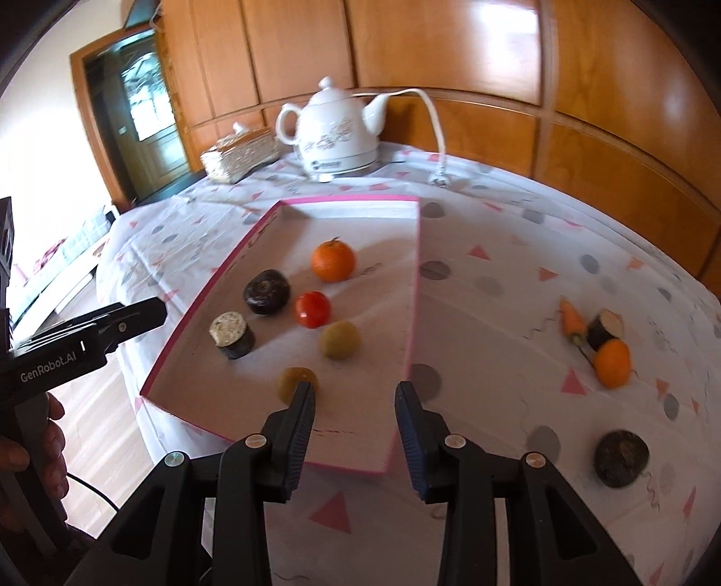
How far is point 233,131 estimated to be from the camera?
803 mm

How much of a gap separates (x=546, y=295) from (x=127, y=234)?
797 mm

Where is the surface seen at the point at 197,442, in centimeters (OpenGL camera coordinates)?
(-11.6, -9.5, -16.6)

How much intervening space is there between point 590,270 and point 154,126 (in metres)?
4.669

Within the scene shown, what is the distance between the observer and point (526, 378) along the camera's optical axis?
0.580 feet

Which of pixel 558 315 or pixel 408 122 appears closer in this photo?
pixel 558 315

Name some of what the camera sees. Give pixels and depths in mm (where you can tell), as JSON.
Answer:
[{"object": "dark round fruit", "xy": [266, 290], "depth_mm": 227}, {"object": "brown fruit", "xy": [295, 382]}, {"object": "table", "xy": [517, 252], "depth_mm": 274}, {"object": "yellow-green fruit", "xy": [339, 340], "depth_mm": 188}, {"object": "tomato", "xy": [312, 308], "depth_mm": 208}, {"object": "pink-edged tray", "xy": [412, 270]}]

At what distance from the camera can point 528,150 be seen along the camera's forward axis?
1.088 ft

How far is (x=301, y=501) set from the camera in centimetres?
13.6

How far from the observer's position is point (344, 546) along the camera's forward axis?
116 millimetres

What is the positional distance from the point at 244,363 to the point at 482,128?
0.497 metres

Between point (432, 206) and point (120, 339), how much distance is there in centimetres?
35.8

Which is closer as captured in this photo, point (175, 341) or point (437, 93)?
point (175, 341)

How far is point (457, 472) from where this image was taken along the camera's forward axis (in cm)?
6.3

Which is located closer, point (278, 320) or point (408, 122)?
point (278, 320)

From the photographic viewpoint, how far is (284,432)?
0.081 metres

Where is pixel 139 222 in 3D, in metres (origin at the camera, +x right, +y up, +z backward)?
(-0.541, 0.234, -0.515)

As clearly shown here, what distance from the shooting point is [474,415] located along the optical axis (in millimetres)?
164
